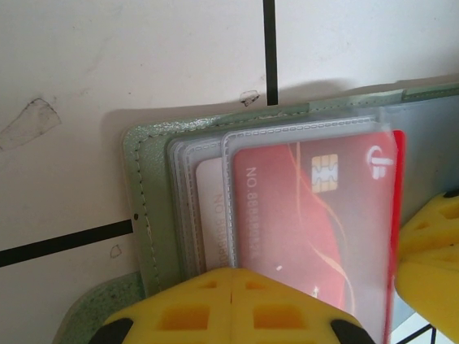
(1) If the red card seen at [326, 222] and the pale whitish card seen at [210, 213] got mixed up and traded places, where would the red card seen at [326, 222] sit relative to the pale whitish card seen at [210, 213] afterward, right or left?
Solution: left
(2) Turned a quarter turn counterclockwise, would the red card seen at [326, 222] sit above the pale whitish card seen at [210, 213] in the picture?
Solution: yes
